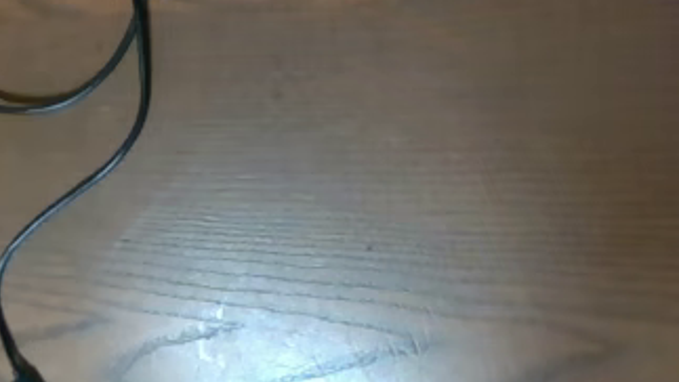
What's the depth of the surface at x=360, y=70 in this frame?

36.4 centimeters

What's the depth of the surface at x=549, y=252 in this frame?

37.2 centimeters

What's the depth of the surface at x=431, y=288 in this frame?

37.9 centimeters

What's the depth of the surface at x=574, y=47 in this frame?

35.6 centimeters

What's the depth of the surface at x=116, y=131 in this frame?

37.7 centimeters

